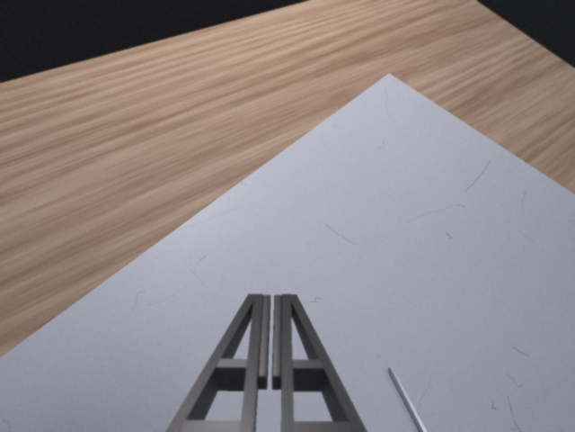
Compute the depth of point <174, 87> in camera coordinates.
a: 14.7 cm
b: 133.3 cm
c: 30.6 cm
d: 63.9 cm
c
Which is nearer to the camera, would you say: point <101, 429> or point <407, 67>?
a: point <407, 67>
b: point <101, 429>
b
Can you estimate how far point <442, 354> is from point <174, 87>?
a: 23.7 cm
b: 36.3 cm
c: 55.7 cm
a
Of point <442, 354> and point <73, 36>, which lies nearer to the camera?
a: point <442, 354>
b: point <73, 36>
a
